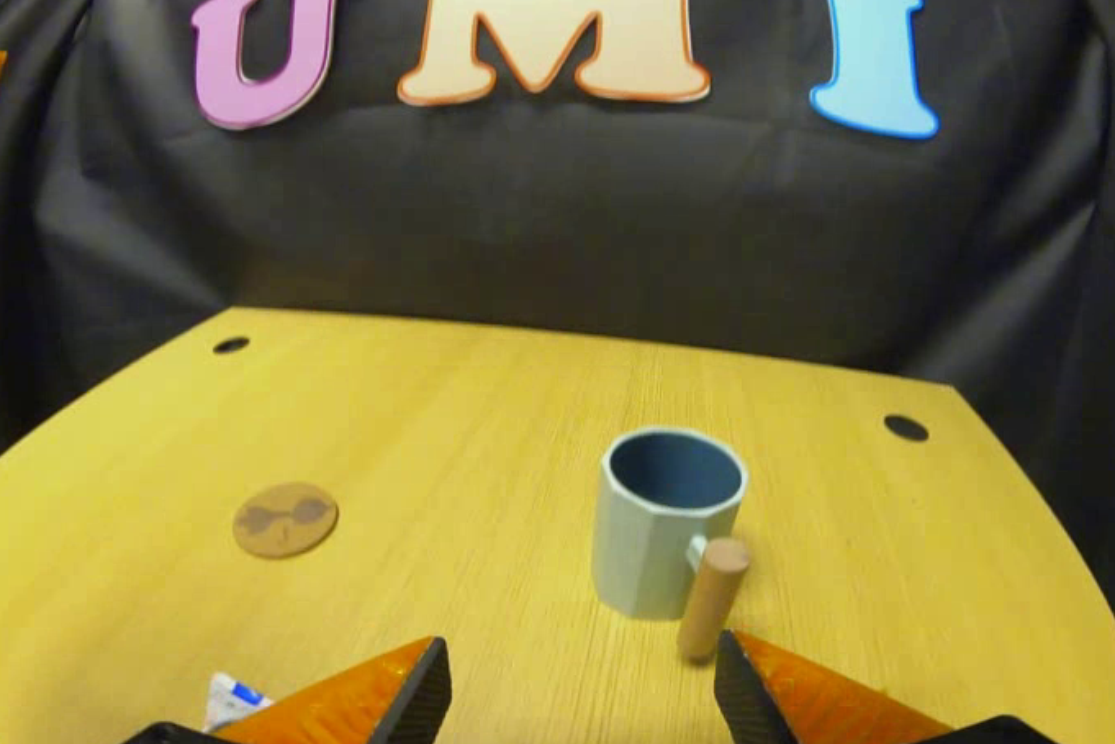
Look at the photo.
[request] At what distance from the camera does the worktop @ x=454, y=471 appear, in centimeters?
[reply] 41.4 centimeters
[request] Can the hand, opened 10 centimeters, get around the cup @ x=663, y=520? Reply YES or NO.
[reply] YES
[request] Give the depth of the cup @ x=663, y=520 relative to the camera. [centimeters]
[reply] 24.4 centimeters
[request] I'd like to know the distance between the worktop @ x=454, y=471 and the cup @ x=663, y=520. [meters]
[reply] 0.223 meters
